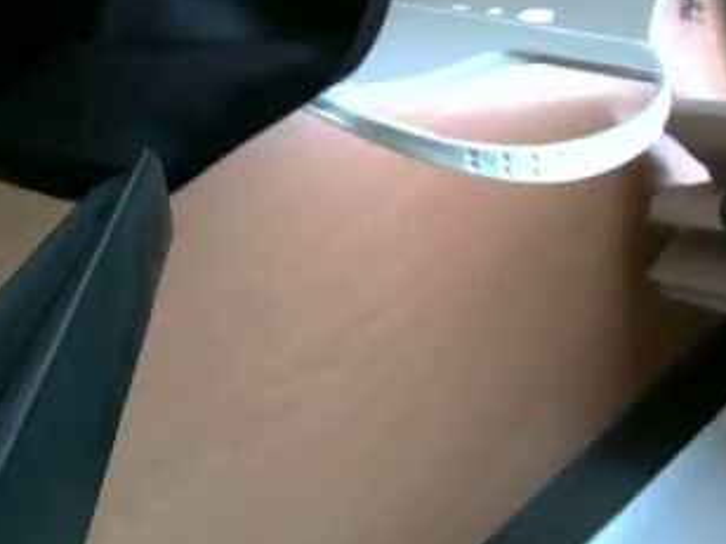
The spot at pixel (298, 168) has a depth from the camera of 54.7 cm.
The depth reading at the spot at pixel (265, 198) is 54.3 cm.
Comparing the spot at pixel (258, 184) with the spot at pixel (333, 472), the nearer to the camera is the spot at pixel (258, 184).
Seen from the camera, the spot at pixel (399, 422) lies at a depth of 64.7 cm.
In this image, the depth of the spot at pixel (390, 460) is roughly 65.5 cm.
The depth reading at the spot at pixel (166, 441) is 56.3 cm.
